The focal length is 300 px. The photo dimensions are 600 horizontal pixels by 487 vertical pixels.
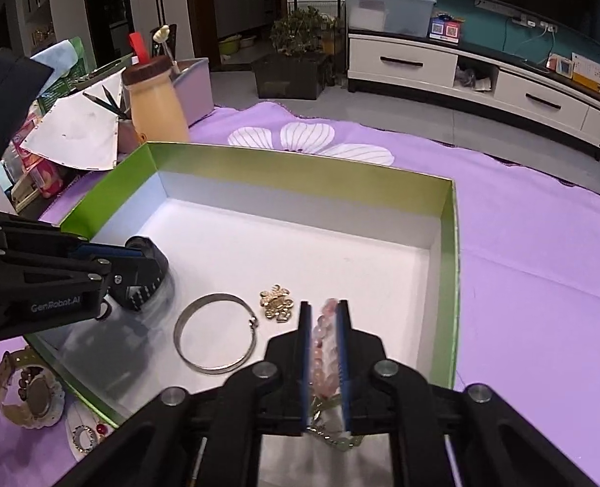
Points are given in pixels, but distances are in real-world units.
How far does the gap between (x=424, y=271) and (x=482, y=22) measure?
1895 mm

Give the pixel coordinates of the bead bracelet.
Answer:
(323,347)

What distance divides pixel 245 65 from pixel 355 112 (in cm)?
141.9

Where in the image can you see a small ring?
(84,438)

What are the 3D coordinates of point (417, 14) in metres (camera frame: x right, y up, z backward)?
(0.582, 1.187, -1.142)

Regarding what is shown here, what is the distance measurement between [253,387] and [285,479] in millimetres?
111

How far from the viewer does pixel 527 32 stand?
3.486 ft

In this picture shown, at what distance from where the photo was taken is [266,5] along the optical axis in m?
2.777

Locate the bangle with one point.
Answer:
(215, 339)

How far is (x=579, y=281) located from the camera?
0.634 feet

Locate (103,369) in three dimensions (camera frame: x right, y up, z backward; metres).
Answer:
(-0.151, -0.096, -0.179)

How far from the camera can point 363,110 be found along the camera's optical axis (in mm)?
1446

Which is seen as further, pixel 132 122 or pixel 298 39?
pixel 298 39

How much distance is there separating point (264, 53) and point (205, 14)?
73.7 cm

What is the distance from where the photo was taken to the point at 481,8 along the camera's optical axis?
1114mm

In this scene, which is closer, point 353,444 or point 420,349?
point 353,444

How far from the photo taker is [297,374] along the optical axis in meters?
0.083

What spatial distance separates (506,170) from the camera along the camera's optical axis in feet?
1.029

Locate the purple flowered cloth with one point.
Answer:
(552,258)

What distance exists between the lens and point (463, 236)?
9.70 inches

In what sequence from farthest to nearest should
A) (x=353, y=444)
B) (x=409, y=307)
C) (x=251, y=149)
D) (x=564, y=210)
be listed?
(x=564, y=210)
(x=251, y=149)
(x=409, y=307)
(x=353, y=444)
